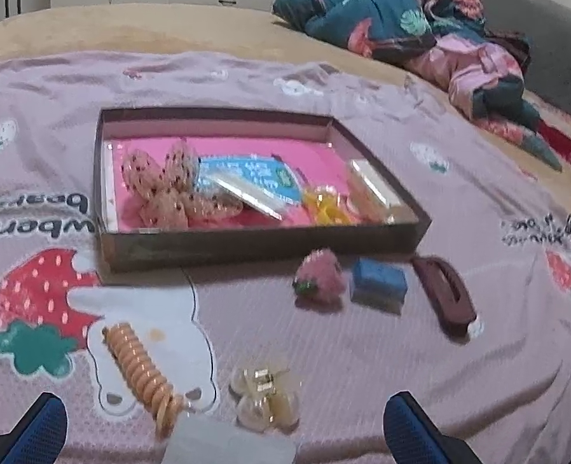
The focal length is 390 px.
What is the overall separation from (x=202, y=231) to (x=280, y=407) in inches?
5.15

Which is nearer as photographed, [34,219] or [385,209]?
[34,219]

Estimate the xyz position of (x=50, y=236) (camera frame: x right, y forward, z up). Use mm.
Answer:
(-187, 275, 2)

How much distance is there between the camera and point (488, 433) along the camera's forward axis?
23.4 cm

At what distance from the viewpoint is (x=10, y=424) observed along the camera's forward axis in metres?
0.152

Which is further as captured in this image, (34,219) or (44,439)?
(34,219)

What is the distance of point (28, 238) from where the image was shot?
0.267m

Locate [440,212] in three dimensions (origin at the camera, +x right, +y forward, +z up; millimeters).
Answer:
(192, 457, 29)

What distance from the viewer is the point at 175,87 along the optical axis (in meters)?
0.540

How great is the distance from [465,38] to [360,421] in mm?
1223

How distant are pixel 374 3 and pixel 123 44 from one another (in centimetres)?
85.4

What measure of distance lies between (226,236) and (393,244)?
0.169 m

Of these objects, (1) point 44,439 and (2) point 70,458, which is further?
(2) point 70,458

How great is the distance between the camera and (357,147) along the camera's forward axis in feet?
1.578

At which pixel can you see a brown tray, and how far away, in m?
(255,255), 0.306 m

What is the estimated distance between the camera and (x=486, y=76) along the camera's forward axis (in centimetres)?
91.3

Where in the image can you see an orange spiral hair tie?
(144, 376)

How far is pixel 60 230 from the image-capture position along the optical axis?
28.3cm

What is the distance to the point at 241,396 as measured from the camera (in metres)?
0.215
